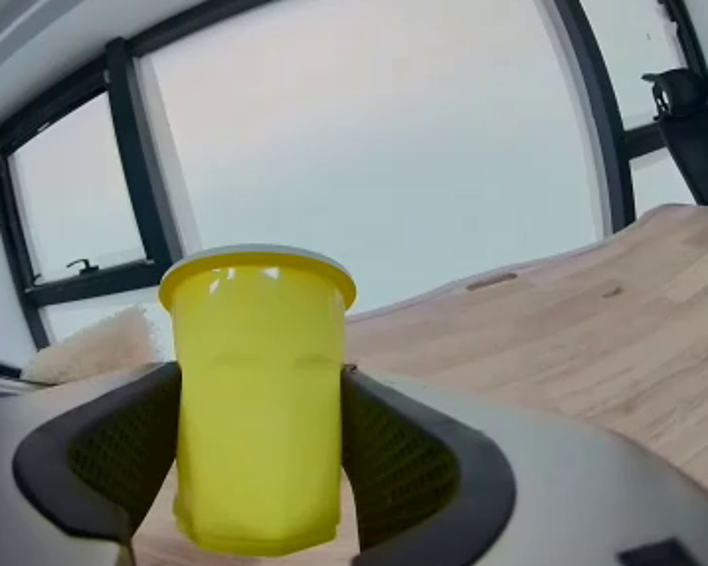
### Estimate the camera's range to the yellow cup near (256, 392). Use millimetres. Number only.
82

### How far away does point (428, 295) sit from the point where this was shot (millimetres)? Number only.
677

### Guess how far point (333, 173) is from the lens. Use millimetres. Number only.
892

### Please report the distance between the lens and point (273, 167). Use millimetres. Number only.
866

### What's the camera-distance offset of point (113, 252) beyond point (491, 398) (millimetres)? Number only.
538

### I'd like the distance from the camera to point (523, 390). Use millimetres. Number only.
357

